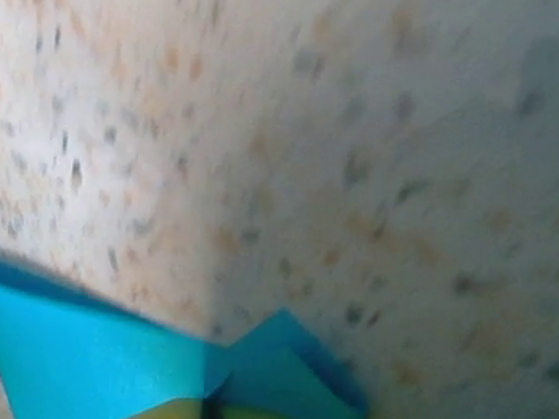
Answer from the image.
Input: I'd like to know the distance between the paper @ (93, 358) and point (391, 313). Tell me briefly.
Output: The vector from the paper @ (93, 358) to point (391, 313) has a length of 2.3 inches.
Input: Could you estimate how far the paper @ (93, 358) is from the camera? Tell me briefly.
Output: The paper @ (93, 358) has a depth from the camera of 4.1 inches.
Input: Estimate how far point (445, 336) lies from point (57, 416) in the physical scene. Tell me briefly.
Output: The Euclidean distance from point (57, 416) to point (445, 336) measures 3.4 inches.
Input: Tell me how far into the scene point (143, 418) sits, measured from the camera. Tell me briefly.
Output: Point (143, 418) appears at a camera distance of 3.1 inches.
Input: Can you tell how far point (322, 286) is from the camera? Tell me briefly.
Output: Measured from the camera, point (322, 286) is 2.8 inches away.
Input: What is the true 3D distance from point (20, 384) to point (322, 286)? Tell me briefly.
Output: The vector from point (20, 384) to point (322, 286) has a length of 3.3 inches.
